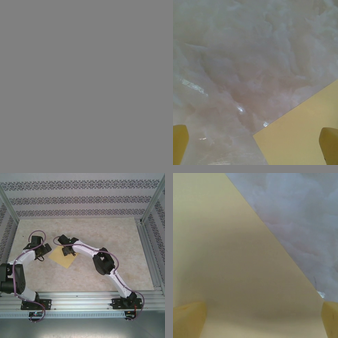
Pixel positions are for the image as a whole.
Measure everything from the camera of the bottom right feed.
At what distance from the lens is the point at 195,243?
0.09 metres

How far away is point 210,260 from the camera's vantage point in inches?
3.67

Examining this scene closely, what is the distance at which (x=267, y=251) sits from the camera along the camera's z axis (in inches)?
3.79

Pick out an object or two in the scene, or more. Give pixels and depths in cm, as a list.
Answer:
- sheet (221, 241): 9.4 cm

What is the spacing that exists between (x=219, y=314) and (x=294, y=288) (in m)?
0.06

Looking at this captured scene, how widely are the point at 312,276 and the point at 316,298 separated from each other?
17 millimetres

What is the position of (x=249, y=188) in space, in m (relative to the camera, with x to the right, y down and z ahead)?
(-0.004, -0.047, 0.095)

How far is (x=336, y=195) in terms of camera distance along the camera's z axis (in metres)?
0.10

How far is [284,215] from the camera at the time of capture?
0.10 metres

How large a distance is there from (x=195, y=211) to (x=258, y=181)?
4.8cm

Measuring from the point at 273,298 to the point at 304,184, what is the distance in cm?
8.7

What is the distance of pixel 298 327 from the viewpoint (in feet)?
0.33

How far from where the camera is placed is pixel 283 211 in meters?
0.10

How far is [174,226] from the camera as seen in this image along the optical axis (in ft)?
0.30

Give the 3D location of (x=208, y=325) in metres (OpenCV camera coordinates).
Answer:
(-0.032, 0.049, 0.094)
